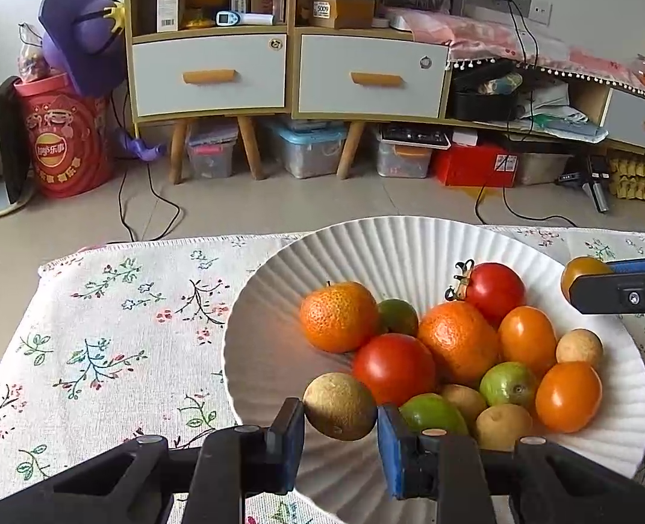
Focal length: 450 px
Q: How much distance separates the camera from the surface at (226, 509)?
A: Along the camera's viewing axis, the surface at (226, 509) is 2.6 in out.
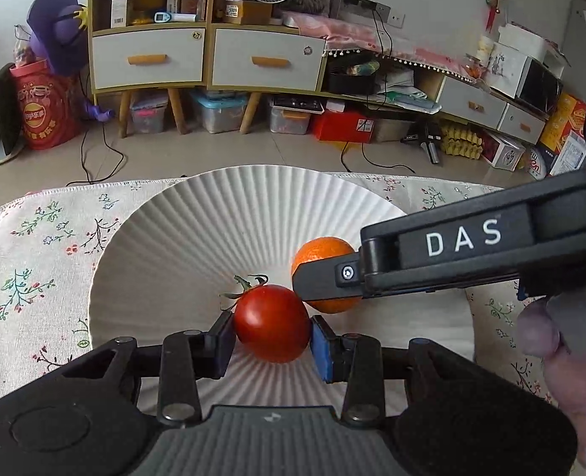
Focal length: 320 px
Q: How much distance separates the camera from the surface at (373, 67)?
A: Along the camera's viewing axis, the surface at (373, 67) is 37.7 in out.
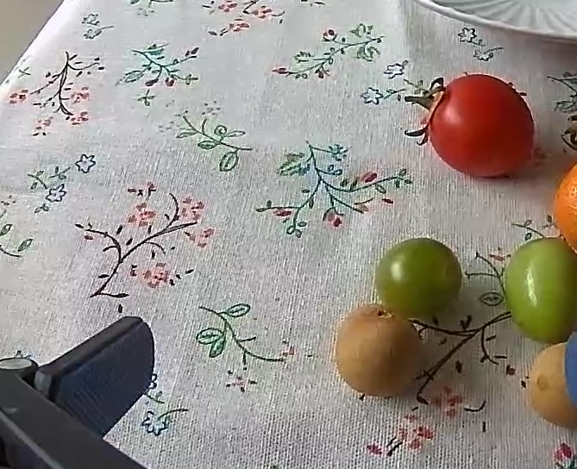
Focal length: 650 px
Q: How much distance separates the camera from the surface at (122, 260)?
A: Along the camera's viewing axis, the surface at (122, 260) is 9.1 in out.
